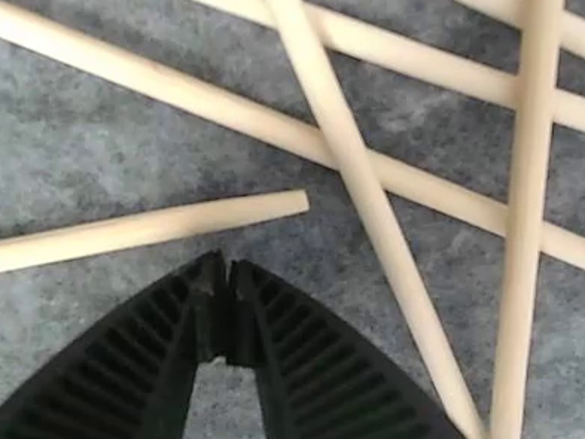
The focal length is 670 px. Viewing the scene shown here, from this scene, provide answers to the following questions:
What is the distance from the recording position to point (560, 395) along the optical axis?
5.61 inches

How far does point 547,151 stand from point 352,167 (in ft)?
0.109

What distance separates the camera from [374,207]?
0.120 meters

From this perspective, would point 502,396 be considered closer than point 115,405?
No

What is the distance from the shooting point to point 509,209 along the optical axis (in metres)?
0.124

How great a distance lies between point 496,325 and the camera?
135 millimetres

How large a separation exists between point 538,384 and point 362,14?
8.2cm

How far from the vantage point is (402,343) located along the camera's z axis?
0.439ft

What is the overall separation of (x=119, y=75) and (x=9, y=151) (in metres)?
0.023

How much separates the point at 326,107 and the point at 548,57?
37 millimetres

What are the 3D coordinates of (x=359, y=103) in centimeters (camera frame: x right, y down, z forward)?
(1.2, -2.0, 11.7)

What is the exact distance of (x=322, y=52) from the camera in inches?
4.26

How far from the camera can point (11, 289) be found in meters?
0.119

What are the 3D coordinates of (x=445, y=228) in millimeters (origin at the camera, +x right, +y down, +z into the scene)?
(28, 2, 127)

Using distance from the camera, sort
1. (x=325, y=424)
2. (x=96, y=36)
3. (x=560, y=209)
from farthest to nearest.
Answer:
(x=560, y=209) → (x=96, y=36) → (x=325, y=424)

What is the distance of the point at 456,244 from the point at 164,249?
0.054 m

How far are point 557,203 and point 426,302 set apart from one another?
31 millimetres

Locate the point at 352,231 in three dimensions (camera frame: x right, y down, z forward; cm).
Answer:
(1.1, 0.2, 12.4)

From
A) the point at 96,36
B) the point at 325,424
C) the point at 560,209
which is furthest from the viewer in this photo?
the point at 560,209

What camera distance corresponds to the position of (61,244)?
11.4cm

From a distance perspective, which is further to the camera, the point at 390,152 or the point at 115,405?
the point at 390,152

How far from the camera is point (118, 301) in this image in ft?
0.404

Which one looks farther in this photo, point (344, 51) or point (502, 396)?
point (502, 396)
